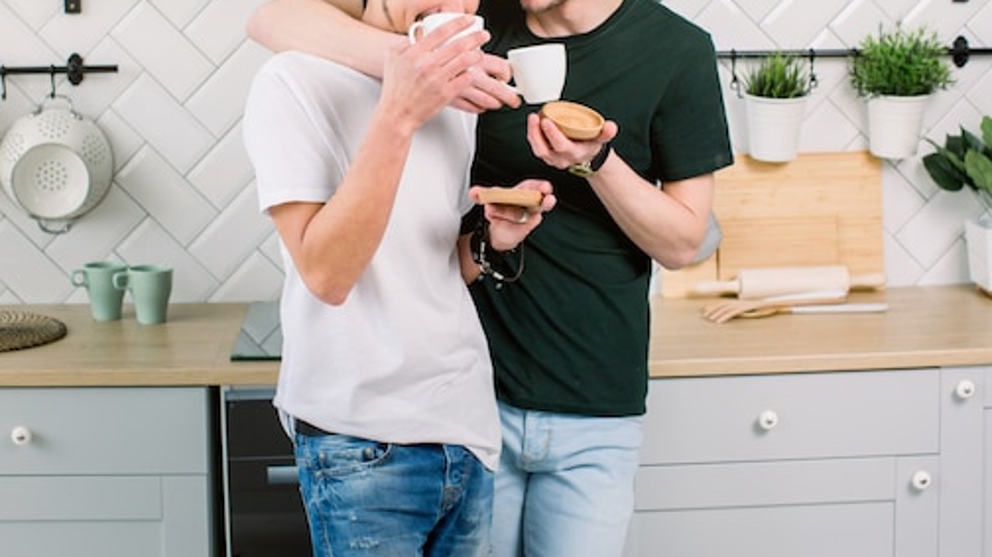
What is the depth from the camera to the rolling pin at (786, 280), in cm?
296.5
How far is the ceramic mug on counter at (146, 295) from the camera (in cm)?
281.1
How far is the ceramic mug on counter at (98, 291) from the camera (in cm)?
283.6
